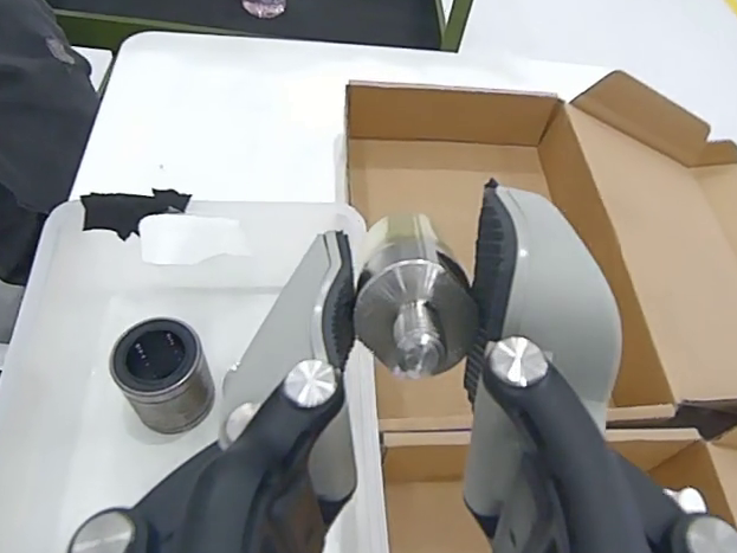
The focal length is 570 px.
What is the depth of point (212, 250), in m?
0.41
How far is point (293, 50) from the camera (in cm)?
63.9
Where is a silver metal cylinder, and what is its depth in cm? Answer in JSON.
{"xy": [178, 386], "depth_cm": 33.2}
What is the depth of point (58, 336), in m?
0.40
